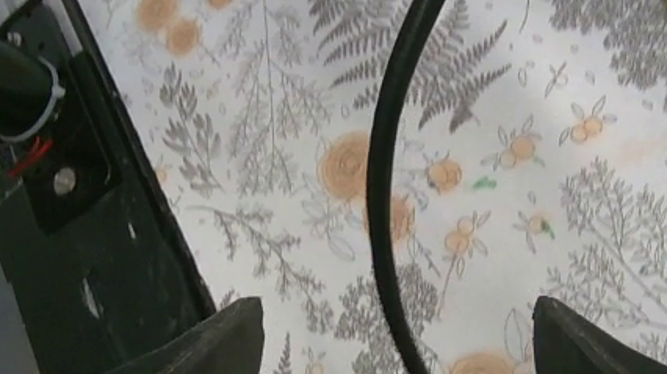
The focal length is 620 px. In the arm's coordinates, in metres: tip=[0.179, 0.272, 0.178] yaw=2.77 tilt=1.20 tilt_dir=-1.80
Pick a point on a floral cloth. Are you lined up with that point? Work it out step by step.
Floral cloth: at (578, 171)
Going straight down, the gripper lands at: (515, 370)
Gap right in the picture ≈ 0.037 m
Gap up in the picture ≈ 0.097 m
Picture right, in the arm's axes = (cos(yaw), sin(yaw)) = (cos(2.77), sin(2.77)) = (-0.932, 0.363)
Picture up, in the arm's axes = (-sin(yaw), cos(yaw)) = (-0.363, -0.932)
Move = gap right * picture right + gap up * picture up = 0.037 * (-0.932, 0.363) + 0.097 * (-0.363, -0.932) = (-0.070, -0.077) m
Goal = tip + move = (0.179, 0.272) + (-0.070, -0.077) = (0.109, 0.195) m
Distance to move = sqrt((-0.070)^2 + (-0.077)^2) = 0.104 m
Lined up (within 0.02 m)? 0.104 >= 0.02, so no
